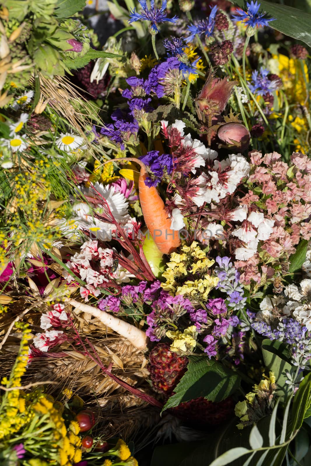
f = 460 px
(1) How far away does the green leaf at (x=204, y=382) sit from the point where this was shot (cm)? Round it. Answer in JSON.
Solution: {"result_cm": 30}
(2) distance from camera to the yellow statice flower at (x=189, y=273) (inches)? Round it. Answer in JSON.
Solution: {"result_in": 13}
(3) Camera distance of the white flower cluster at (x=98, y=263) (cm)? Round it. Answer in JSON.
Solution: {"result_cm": 33}
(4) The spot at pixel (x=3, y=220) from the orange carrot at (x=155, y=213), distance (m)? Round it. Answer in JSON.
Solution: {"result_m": 0.10}
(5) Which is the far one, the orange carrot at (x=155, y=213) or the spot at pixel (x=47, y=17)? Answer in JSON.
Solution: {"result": "orange carrot at (x=155, y=213)"}
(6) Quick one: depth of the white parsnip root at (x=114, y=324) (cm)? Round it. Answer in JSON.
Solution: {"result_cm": 32}
